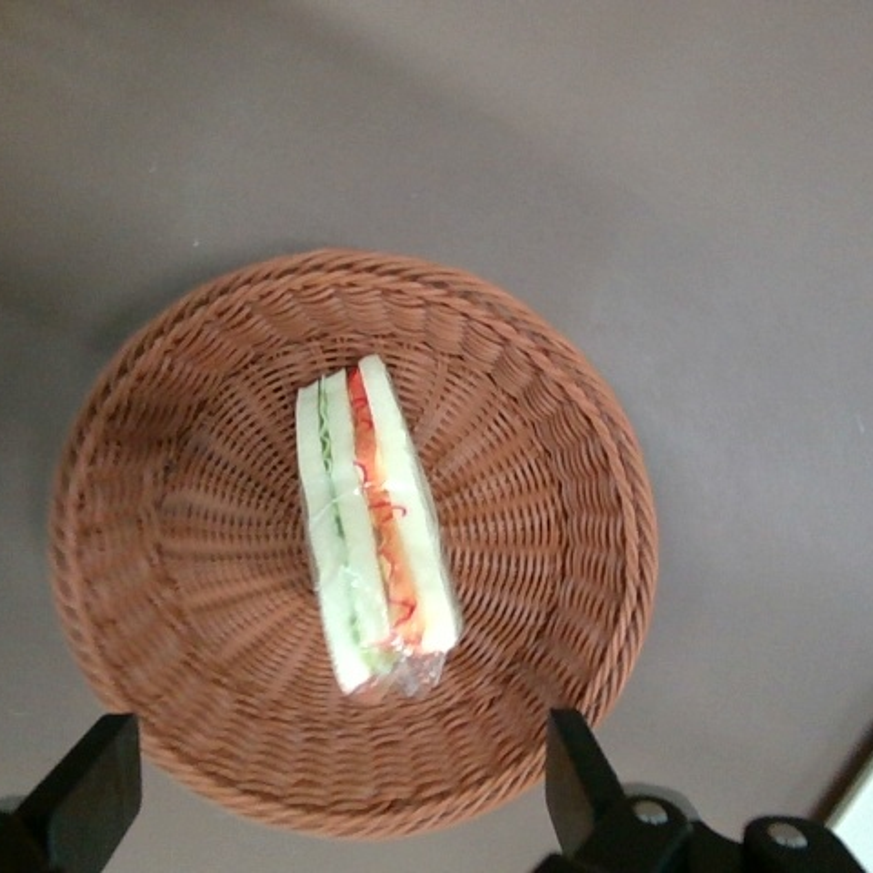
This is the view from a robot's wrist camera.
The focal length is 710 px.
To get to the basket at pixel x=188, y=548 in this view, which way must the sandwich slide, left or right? left
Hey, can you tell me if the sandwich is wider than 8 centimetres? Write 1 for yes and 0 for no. 0
